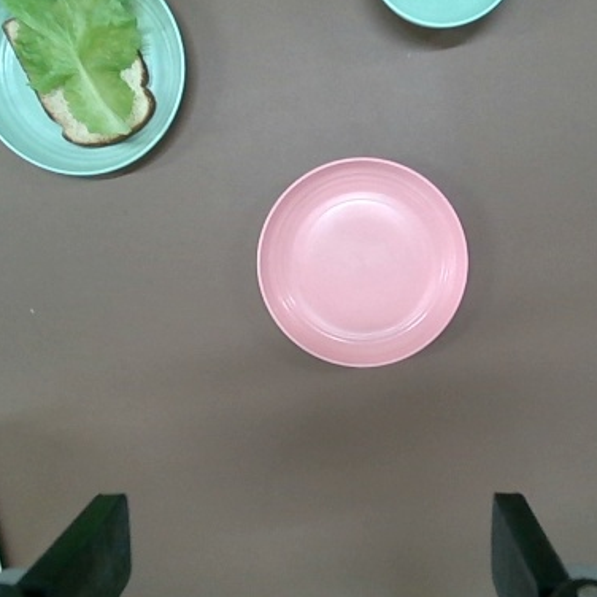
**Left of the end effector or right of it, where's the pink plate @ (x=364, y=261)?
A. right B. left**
A.

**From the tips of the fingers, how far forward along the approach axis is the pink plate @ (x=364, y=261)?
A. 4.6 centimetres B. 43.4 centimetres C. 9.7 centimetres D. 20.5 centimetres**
B.

